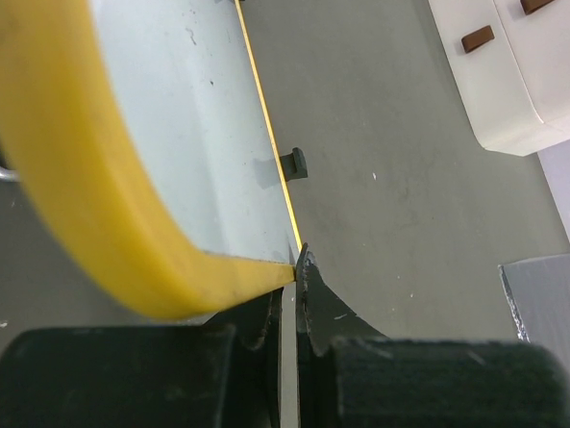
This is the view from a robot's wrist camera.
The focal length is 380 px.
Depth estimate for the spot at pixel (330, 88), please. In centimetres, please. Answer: 32.8 centimetres
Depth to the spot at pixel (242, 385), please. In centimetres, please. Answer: 4.4 centimetres
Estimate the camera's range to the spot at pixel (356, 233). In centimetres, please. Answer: 29.2 centimetres
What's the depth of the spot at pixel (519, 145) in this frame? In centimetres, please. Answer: 53.7 centimetres
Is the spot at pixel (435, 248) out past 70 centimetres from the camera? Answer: no
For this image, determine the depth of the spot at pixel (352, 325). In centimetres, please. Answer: 8.4 centimetres
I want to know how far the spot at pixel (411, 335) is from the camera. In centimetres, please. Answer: 29.8 centimetres
